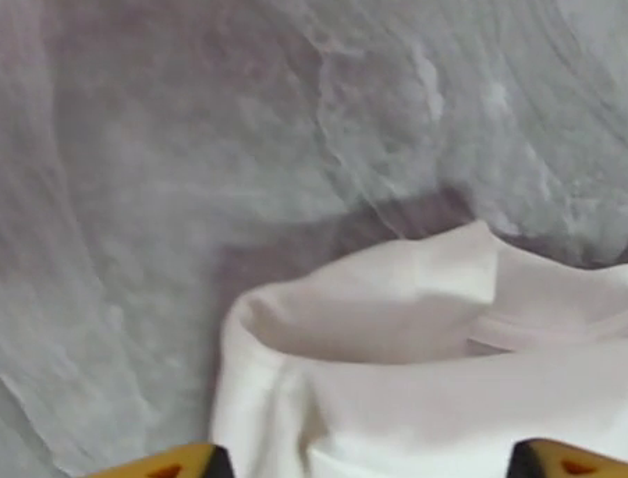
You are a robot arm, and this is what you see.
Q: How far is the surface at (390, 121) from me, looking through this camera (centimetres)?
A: 16.7
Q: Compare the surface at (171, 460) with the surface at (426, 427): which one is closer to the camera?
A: surface at (171, 460)
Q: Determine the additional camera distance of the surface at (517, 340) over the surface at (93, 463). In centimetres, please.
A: 6.4
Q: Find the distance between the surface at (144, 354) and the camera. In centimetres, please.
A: 13.7
